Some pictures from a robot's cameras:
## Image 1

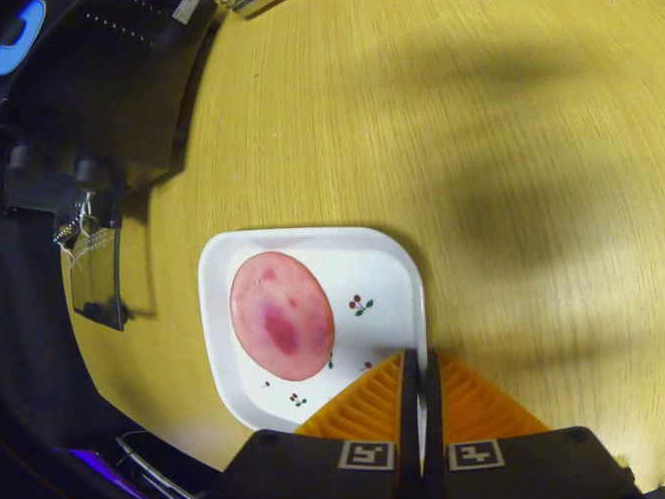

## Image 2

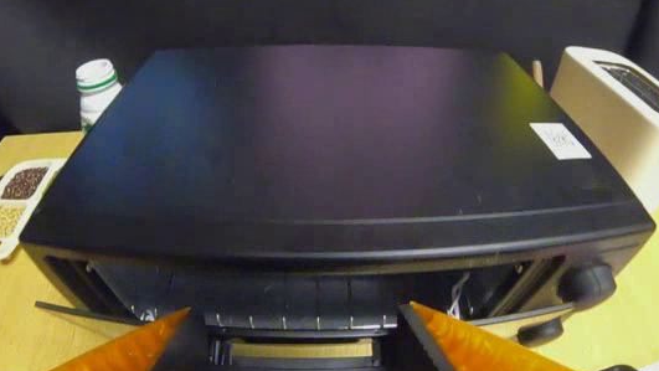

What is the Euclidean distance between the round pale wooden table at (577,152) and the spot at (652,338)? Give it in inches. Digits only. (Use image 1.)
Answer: 4.3
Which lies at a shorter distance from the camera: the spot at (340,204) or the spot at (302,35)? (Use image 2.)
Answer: spot at (340,204)
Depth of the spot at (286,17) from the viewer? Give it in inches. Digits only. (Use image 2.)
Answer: 22.8
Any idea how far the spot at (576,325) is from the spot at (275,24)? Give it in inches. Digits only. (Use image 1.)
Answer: 12.7
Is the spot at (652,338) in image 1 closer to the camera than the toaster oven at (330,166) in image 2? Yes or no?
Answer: yes
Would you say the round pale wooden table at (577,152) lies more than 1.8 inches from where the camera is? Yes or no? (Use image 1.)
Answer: yes
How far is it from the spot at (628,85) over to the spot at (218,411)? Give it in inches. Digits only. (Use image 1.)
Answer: 15.6
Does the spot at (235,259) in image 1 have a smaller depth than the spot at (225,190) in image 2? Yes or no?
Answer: no
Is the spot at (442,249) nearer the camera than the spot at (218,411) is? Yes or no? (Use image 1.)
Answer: yes
